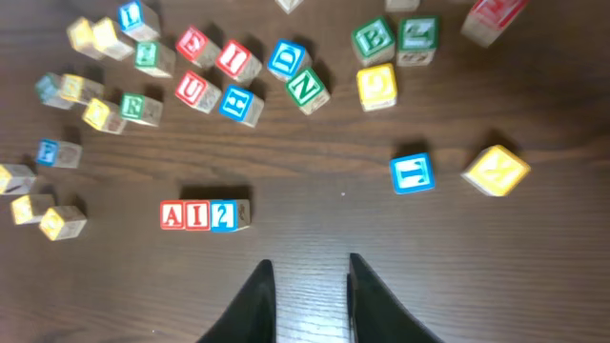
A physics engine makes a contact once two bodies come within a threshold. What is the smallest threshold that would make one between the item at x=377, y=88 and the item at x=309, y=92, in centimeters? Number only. 2.9
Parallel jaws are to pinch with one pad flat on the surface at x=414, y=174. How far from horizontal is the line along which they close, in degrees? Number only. 89
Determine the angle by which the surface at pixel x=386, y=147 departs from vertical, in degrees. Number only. 90
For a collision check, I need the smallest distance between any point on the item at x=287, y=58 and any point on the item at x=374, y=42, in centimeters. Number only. 4.3
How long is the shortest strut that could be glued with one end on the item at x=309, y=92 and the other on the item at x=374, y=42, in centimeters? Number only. 3.9
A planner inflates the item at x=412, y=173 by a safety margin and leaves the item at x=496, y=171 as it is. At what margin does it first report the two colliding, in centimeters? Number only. 2.1
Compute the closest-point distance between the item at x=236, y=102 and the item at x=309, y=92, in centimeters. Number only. 3.5
